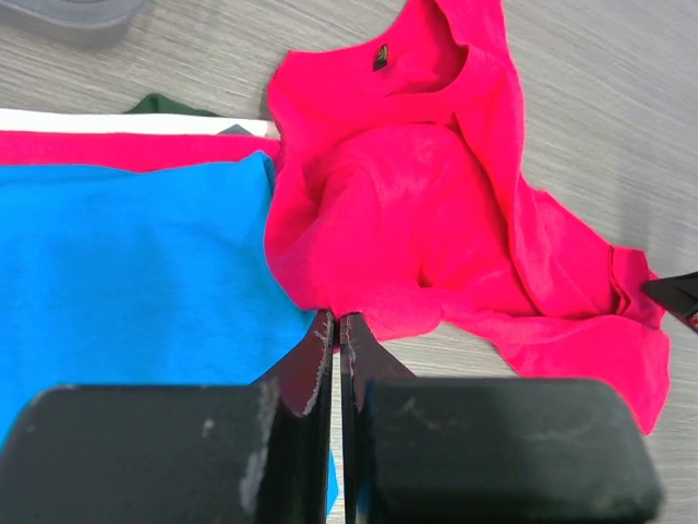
(1) How much distance separates the camera from the surface at column 146, row 142?
Solution: roughly 9.6 inches
(2) Along the viewing direction, how far away is the surface at column 616, row 198?
Solution: roughly 18.9 inches
(3) dist the surface at column 470, row 64 to the surface at column 146, row 142?
Solution: roughly 9.5 inches
(4) closest to cam between the surface at column 118, row 162 and the surface at column 470, row 64?
Solution: the surface at column 118, row 162
(5) How far do you reckon the surface at column 118, row 162 is from the surface at column 616, row 198?
Solution: roughly 19.5 inches
(6) How far from the surface at column 338, row 105 is the surface at column 495, row 308?
Solution: roughly 8.7 inches
